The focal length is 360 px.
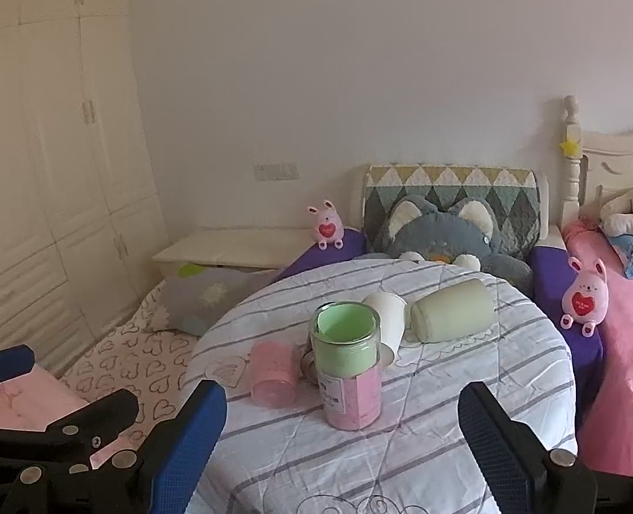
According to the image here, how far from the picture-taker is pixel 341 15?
1.297 meters

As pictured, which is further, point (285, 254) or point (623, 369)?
point (285, 254)

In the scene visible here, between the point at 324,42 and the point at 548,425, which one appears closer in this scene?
the point at 548,425

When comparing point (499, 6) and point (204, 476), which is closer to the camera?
point (204, 476)

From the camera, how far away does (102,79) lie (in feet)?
5.510

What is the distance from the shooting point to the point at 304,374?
42.9 centimetres

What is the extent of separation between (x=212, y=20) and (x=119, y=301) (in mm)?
1674

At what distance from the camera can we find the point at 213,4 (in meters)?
1.518

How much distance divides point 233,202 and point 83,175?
90.5 cm

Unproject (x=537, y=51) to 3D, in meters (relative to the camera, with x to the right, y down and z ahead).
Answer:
(0.799, -0.799, 1.001)

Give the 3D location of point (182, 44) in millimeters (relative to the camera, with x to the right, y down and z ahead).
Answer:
(-770, -1219, 1687)

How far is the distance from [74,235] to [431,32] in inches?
77.37

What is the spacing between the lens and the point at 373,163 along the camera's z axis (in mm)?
1507

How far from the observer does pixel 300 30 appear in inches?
55.18

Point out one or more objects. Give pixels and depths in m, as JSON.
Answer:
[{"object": "green-and-pink cup", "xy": [350, 360], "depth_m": 0.318}, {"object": "round table", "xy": [425, 418], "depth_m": 0.354}, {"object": "pale green cup", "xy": [453, 309], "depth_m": 0.458}, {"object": "pink cup", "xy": [273, 374], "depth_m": 0.394}, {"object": "white cup", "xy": [390, 318], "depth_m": 0.464}]

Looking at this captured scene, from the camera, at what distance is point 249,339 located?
0.552 metres

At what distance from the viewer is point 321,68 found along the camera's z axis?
4.714 feet

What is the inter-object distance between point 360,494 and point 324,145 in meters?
1.487
